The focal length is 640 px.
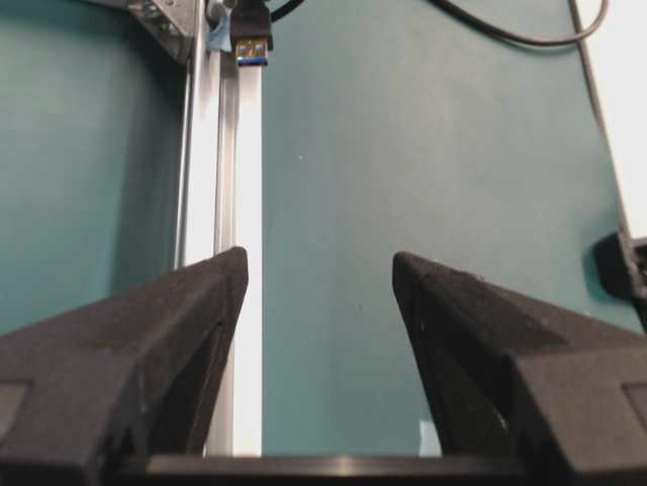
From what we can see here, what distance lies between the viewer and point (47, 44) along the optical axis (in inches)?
11.24

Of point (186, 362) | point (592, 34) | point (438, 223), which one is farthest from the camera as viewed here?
point (592, 34)

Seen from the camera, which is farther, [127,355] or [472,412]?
[472,412]

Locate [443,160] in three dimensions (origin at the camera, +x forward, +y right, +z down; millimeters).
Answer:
(343, 70, -42)

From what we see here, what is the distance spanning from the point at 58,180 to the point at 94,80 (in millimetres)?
55

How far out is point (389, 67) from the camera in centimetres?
36.1

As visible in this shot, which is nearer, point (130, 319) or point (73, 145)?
point (130, 319)

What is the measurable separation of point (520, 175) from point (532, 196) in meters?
0.014

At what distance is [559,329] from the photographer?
0.102 metres

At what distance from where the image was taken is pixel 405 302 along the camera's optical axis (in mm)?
155

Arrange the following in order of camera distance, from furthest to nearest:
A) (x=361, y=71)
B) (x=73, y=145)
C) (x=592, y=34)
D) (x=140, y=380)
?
(x=592, y=34), (x=361, y=71), (x=73, y=145), (x=140, y=380)

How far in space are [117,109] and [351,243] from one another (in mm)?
120

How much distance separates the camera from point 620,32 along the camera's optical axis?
463 millimetres

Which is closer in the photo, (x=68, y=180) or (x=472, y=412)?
(x=472, y=412)

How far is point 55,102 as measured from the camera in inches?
10.75

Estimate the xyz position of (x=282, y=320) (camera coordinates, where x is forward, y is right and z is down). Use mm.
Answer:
(265, -12, 34)

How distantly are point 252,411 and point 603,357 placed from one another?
6.37 inches

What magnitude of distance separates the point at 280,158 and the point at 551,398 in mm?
234

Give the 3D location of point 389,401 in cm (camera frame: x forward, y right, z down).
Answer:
(26.6, 3.2, 6.7)

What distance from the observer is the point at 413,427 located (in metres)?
0.265

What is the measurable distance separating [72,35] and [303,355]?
0.178m

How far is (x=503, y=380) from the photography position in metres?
0.090

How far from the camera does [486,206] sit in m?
0.340
